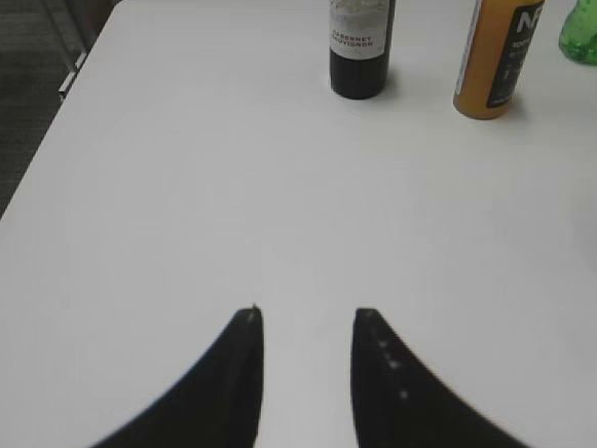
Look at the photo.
Question: Compute the depth of the spot at pixel (111,189) in camera coordinates.
Answer: Looks like 18.9 inches.

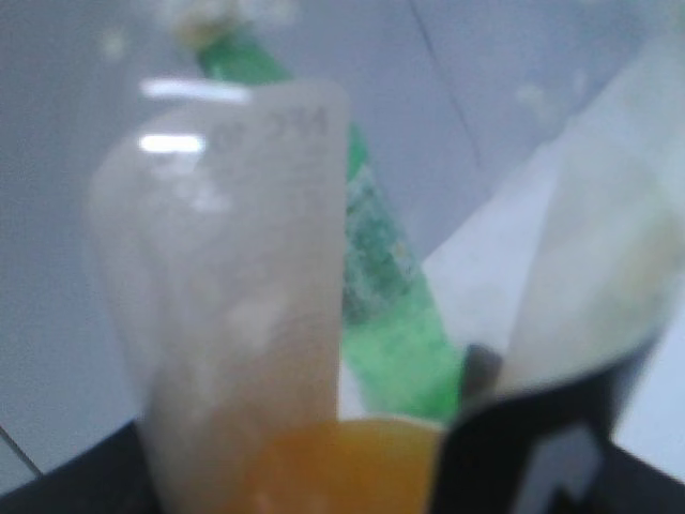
Question: Compute the depth of the spot at pixel (20,329) in camera coordinates.
Answer: Looks like 11.8 inches.

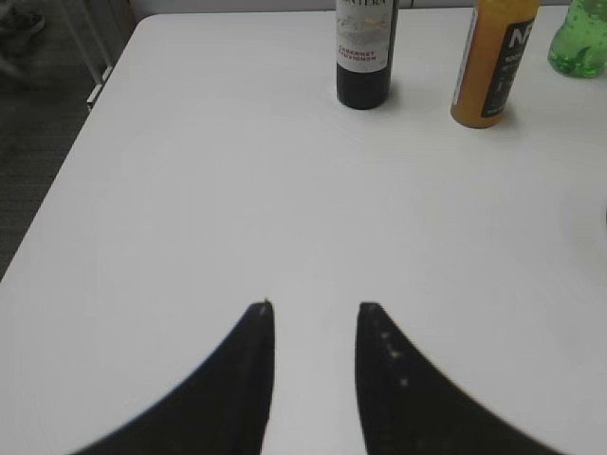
Question: Compute the depth of the spot at pixel (228,415) in camera coordinates.
Answer: Looks like 2.8 inches.

